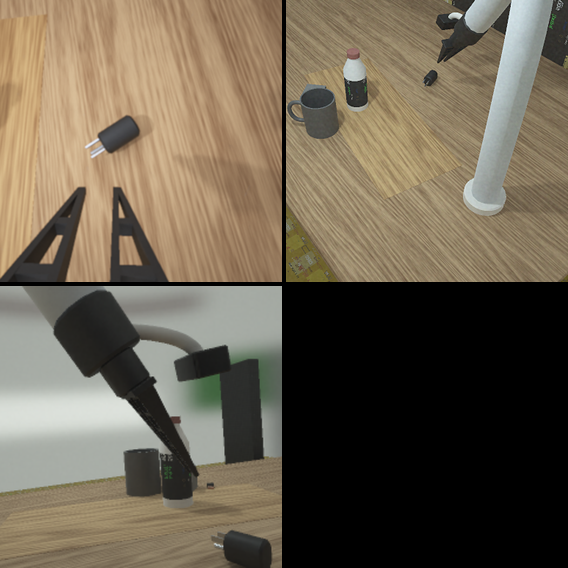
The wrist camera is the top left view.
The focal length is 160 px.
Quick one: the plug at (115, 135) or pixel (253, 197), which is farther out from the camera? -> pixel (253, 197)
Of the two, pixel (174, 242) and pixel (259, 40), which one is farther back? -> pixel (259, 40)
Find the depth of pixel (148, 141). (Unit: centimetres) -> 20.0
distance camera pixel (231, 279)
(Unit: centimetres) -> 18.2
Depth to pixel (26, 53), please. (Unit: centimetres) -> 20.7
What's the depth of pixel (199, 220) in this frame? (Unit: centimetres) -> 18.9
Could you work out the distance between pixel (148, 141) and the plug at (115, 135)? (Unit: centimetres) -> 4.9
